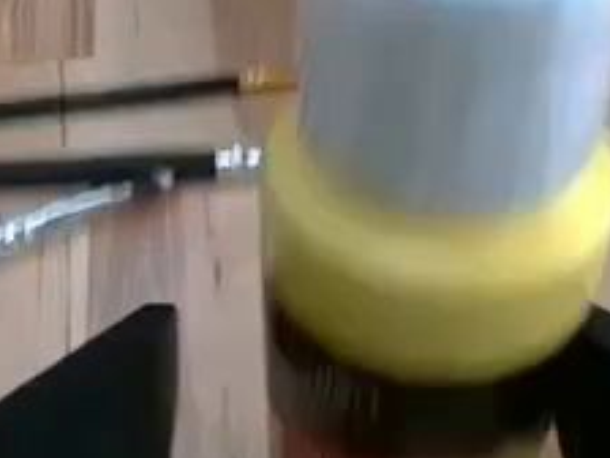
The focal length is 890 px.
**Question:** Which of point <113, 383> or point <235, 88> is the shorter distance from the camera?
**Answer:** Point <113, 383>

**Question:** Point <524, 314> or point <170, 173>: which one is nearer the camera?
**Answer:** Point <524, 314>

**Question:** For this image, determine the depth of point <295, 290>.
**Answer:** About 80 mm

